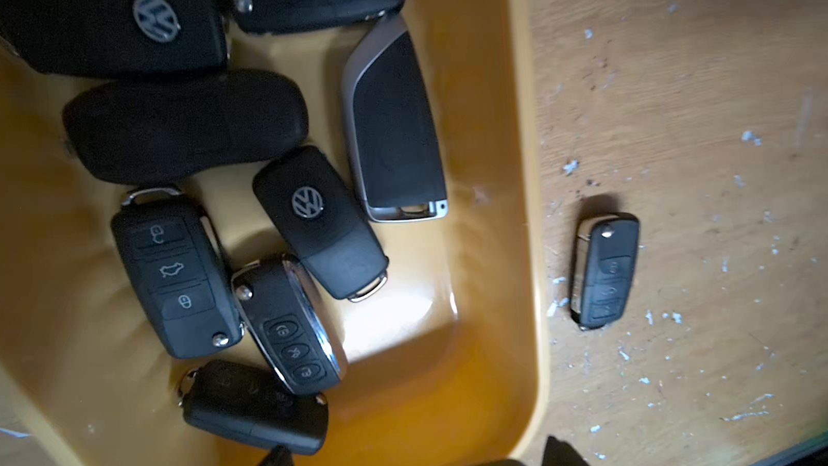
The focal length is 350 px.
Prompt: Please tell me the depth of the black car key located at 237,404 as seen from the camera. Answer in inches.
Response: 6 in.

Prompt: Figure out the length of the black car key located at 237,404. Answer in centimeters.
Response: 7 cm.

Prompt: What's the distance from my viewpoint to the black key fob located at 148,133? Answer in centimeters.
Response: 12 cm.

